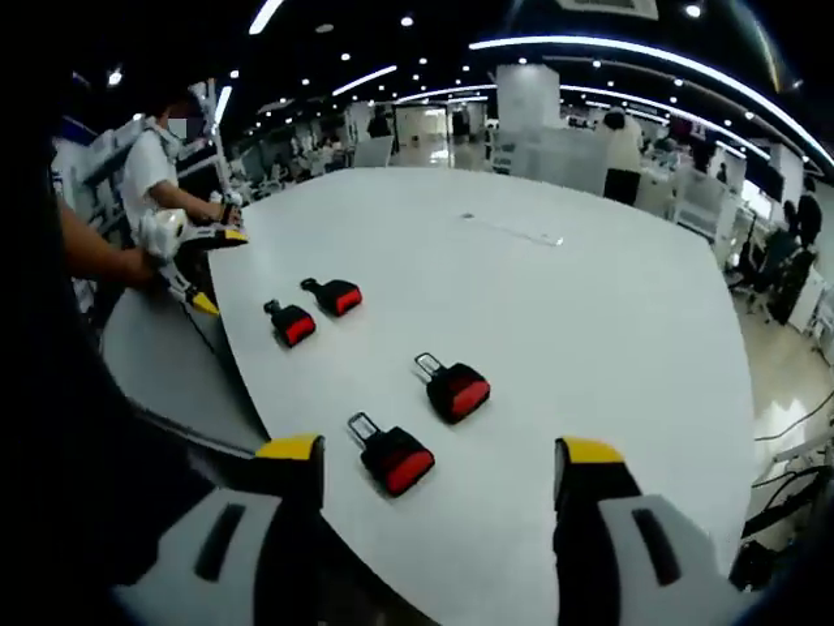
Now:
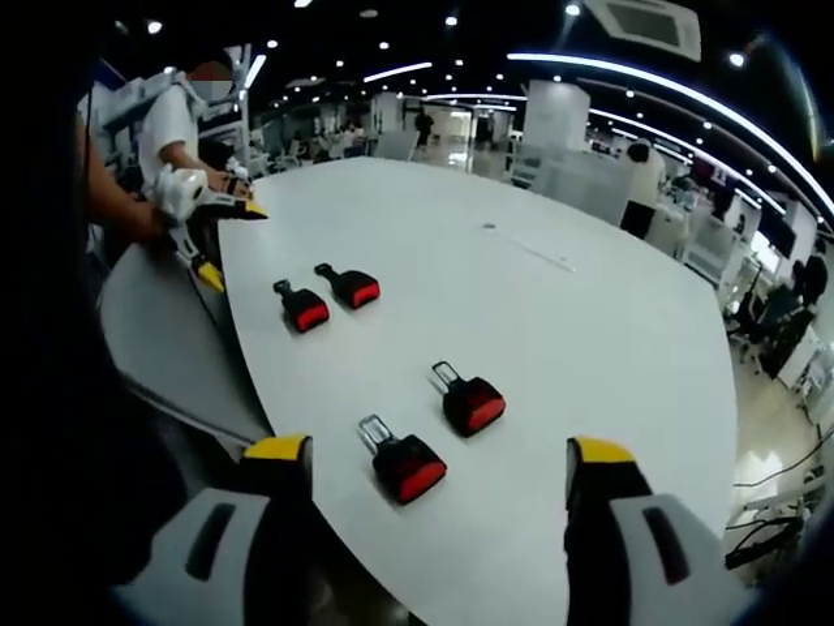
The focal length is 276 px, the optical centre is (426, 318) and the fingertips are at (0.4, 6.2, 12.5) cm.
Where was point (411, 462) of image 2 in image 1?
[397, 454]
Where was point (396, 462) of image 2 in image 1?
[383, 455]
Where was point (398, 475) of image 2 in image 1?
[385, 467]
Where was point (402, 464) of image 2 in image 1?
[388, 456]
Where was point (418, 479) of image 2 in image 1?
[406, 470]
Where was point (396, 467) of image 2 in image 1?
[383, 460]
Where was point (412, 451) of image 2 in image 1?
[398, 443]
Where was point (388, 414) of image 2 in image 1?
[375, 409]
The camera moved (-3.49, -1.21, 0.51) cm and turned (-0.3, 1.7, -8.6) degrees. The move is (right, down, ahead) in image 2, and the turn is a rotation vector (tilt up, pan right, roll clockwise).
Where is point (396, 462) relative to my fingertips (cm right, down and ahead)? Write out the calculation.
Same point in image 1: (383, 455)
Lens distortion: too large to triangulate
Estimated depth ≈ 20.1 cm
Right of the camera ≈ -2.4 cm
Down from the camera ≈ 11.6 cm
From the fingertips = (right, down, depth) - fingertips = (-2.4, 11.6, 20.1) - (0.4, 6.2, 12.5) = (-2.8, 5.4, 7.6) cm
Is that point where the fingertips would close? no
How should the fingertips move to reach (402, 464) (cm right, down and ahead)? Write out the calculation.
Same point in image 1: (388, 456)
Lens distortion: too large to triangulate
Estimated depth ≈ 20.0 cm
Right of the camera ≈ -1.9 cm
Down from the camera ≈ 11.7 cm
From the fingertips = (right, down, depth) - fingertips = (-1.9, 11.7, 20.0) - (0.4, 6.2, 12.5) = (-2.3, 5.5, 7.5) cm
Is that point where the fingertips would close? no
